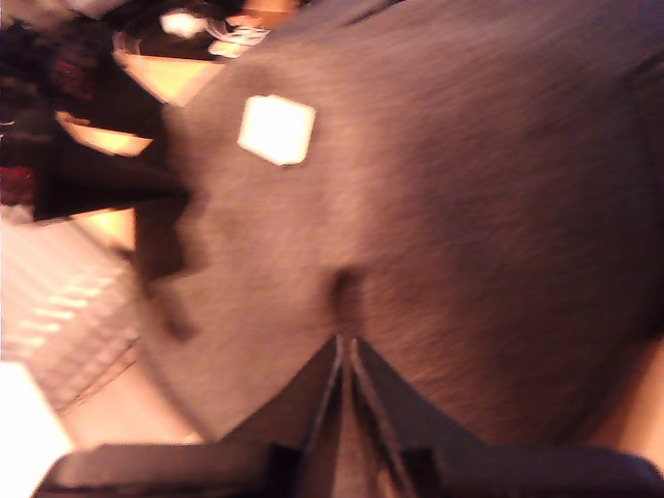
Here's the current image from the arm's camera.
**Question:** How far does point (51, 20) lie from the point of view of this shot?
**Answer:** About 25.4cm from the camera.

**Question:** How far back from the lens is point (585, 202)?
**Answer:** I'd estimate 22.0cm.

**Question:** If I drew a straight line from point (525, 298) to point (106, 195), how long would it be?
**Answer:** They're about 21.4cm apart.

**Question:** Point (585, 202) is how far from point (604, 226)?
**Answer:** Looks like 1.5cm.

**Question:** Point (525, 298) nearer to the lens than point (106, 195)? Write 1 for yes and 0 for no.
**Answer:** 1

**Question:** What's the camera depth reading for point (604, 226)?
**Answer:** The depth is 22.2cm.

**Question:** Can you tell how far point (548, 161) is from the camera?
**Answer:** Point (548, 161) sits about 22.0cm away.

